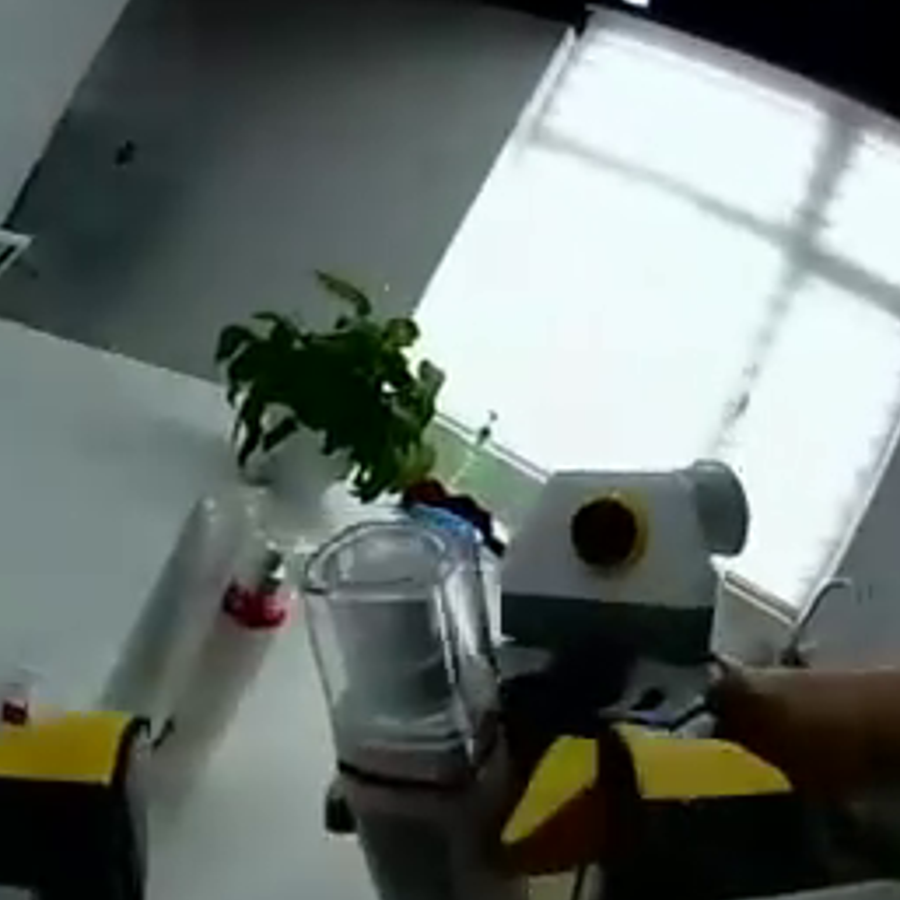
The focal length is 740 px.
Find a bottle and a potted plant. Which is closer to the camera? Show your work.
Bottle: at (414, 737), depth ≈ 12.0 cm
Potted plant: at (334, 397), depth ≈ 110.1 cm
Comparison: 12.0 < 110.1
Closer to the camera: bottle
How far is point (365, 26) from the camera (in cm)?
308.1
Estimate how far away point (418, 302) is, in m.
2.797
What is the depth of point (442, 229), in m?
2.801
